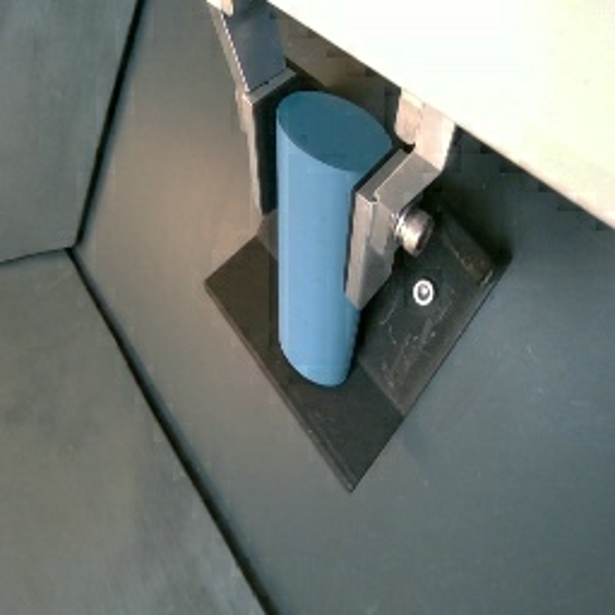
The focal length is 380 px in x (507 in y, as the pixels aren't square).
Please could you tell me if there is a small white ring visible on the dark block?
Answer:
Yes, there is a small white ring on the dark block.
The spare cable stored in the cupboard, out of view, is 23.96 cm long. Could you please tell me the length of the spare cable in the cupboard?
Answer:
23.96 cm
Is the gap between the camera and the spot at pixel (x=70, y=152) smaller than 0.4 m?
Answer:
Yep.
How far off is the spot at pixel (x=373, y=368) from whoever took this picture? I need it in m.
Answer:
0.200
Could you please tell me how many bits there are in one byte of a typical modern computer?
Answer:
Eight bits
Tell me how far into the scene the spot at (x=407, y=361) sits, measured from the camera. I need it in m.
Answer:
0.190
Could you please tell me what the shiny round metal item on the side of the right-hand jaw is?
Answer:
A bolt
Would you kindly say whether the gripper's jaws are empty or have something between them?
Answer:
The jaws have something between them.
